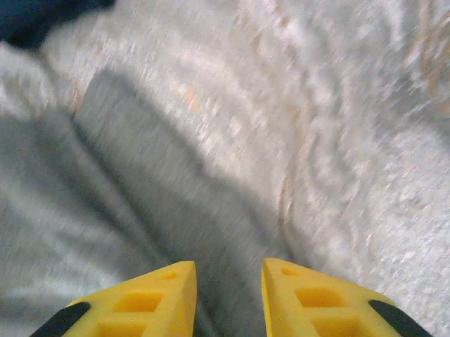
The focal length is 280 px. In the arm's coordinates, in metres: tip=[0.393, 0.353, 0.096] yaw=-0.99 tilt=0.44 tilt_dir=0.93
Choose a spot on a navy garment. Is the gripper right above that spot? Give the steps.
Navy garment: at (27, 20)
Where the gripper would land: (247, 223)
Offset right in the picture ≈ -0.123 m
Offset up in the picture ≈ 0.122 m
Picture right, in the arm's axes = (cos(yaw), sin(yaw)) = (cos(-0.99), sin(-0.99)) = (0.549, -0.836)
Picture up, in the arm's axes = (-sin(yaw), cos(yaw)) = (0.836, 0.549)
Move = offset right × picture right + offset up × picture up = -0.123 × (0.549, -0.836) + 0.122 × (0.836, 0.549) = (0.034, 0.170) m
Target = tip + move = (0.393, 0.353) + (0.034, 0.170) = (0.427, 0.523) m
Length of the move = √(0.034² + 0.170²) = 0.173 m
Lined up (within 0.02 m)? 0.173 ≥ 0.02, so no
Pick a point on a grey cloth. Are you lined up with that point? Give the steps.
Grey cloth: at (110, 200)
Where the gripper would land: (247, 223)
Offset right in the picture ≈ -0.090 m
Offset up in the picture ≈ 0.014 m
Picture right, in the arm's axes = (cos(yaw), sin(yaw)) = (cos(-0.99), sin(-0.99)) = (0.549, -0.836)
Picture up, in the arm's axes = (-sin(yaw), cos(yaw)) = (0.836, 0.549)
Move = offset right × picture right + offset up × picture up = -0.090 × (0.549, -0.836) + 0.014 × (0.836, 0.549) = (-0.038, 0.083) m
Target = tip + move = (0.393, 0.353) + (-0.038, 0.083) = (0.355, 0.436) m
Length of the move = √((-0.038)² + 0.083²) = 0.091 m
Lined up (within 0.02 m)? 0.091 ≥ 0.02, so no
